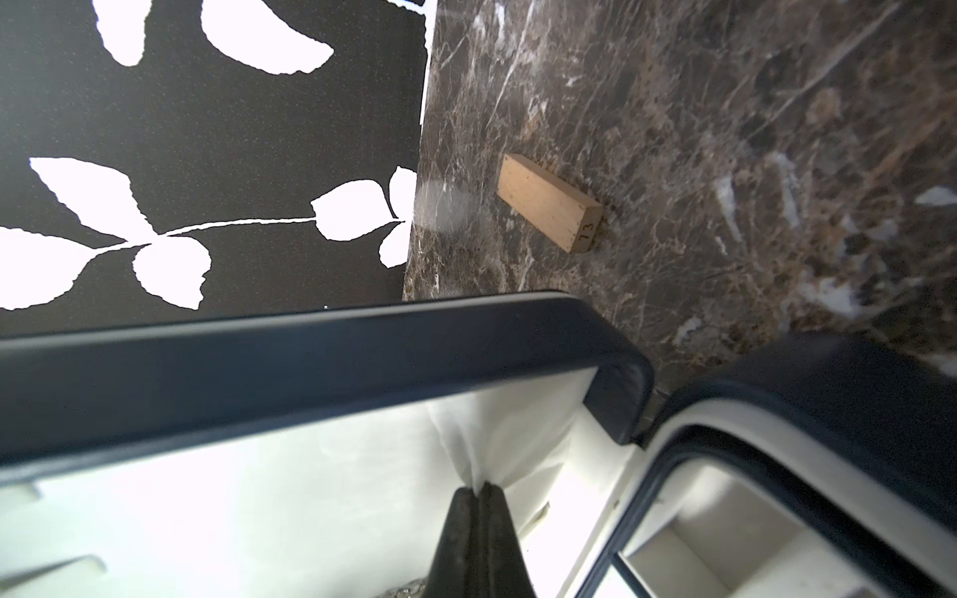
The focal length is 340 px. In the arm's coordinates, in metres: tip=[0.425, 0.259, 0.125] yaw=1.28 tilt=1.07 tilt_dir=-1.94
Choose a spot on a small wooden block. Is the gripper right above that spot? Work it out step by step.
Small wooden block: at (563, 213)
Going straight down, the gripper lands at: (587, 443)
Gap right in the picture: about -0.076 m
Gap up in the picture: about 0.059 m
Picture right, in the arm's axes = (cos(yaw), sin(yaw)) = (cos(1.28), sin(1.28)) = (0.287, 0.958)
Picture up, in the arm's axes = (-sin(yaw), cos(yaw)) = (-0.958, 0.287)
Move = gap right * picture right + gap up * picture up = -0.076 * (0.287, 0.958) + 0.059 * (-0.958, 0.287) = (-0.078, -0.056) m
Target = tip + move = (0.425, 0.259) + (-0.078, -0.056) = (0.347, 0.203) m
Length of the move = sqrt((-0.078)^2 + (-0.056)^2) = 0.096 m
Lined up (within 0.02 m)? 0.096 >= 0.02, so no
